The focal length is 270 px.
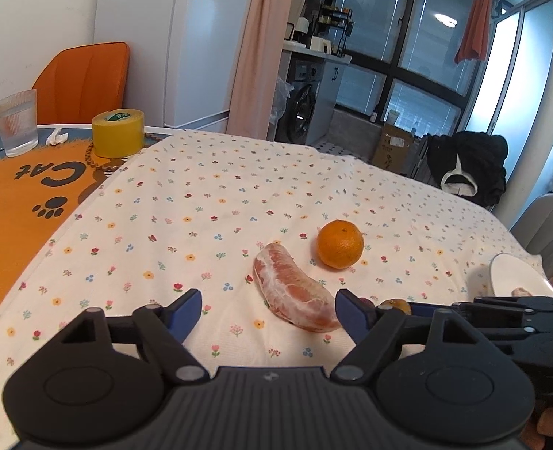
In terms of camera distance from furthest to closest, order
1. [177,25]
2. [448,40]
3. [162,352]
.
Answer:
[448,40]
[177,25]
[162,352]

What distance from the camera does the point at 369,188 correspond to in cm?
38.3

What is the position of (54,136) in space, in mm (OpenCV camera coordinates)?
(-364, -148, 319)

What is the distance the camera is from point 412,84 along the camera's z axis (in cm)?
215.6

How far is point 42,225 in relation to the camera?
199 millimetres

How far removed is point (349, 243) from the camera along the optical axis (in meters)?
0.221

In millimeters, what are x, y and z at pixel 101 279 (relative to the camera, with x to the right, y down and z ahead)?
(-131, 41, 171)

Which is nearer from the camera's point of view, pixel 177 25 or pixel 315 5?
pixel 177 25

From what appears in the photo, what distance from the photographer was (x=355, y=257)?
0.225m

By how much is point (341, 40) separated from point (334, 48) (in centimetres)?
15.6

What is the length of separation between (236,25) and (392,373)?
1109 mm

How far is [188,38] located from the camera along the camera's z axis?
667 mm

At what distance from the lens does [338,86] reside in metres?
2.345

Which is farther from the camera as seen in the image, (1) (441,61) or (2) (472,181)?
(1) (441,61)

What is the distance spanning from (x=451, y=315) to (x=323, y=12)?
2936 millimetres

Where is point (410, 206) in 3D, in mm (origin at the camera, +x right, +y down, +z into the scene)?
(200, -28, 373)

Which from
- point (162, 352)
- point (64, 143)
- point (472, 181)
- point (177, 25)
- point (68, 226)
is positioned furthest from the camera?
point (472, 181)

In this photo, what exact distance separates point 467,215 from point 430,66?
8.052 feet

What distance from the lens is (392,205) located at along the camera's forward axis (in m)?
0.347

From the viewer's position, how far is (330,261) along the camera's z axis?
0.740ft

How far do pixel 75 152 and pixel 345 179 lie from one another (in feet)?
1.333

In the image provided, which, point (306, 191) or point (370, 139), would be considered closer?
point (306, 191)

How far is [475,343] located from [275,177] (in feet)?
1.011
